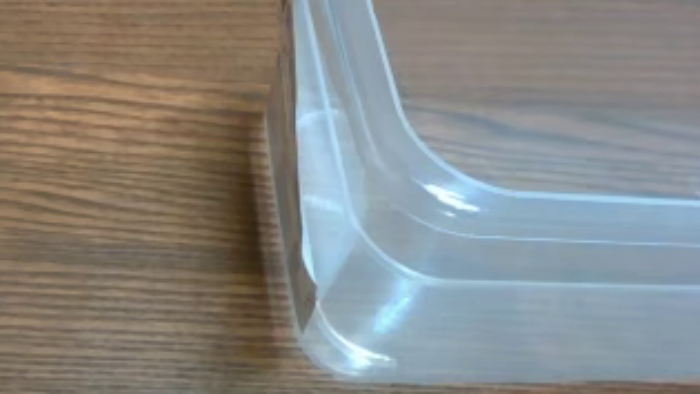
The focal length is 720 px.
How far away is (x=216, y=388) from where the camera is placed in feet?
0.640

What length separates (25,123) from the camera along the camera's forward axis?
23.0 centimetres

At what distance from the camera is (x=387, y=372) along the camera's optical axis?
20.6 centimetres

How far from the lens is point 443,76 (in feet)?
0.997

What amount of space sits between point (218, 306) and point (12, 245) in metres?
0.064

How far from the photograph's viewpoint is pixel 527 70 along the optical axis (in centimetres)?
32.2

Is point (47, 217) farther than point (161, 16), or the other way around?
point (161, 16)

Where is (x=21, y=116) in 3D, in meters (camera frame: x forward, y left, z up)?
(0.231, 0.110, 0.027)

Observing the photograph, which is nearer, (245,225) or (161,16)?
(245,225)

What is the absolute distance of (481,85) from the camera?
30.7 centimetres

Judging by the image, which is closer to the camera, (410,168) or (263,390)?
(410,168)

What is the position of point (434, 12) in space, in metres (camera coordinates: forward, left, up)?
(0.328, -0.034, 0.078)

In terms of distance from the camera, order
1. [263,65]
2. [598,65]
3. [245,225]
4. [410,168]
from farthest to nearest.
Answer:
[598,65] > [263,65] > [245,225] > [410,168]

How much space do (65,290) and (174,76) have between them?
9.6cm

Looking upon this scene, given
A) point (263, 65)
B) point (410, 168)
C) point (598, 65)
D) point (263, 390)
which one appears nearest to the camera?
point (410, 168)

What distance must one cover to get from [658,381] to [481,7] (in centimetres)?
17.6

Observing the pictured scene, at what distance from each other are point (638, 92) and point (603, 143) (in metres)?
0.041

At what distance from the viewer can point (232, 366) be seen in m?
0.201

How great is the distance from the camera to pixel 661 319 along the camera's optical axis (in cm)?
19.3

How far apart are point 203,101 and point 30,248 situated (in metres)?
0.085

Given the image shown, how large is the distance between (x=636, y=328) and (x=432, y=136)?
11.0cm

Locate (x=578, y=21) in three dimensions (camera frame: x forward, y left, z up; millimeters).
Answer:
(353, -100, 77)

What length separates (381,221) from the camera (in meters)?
0.133
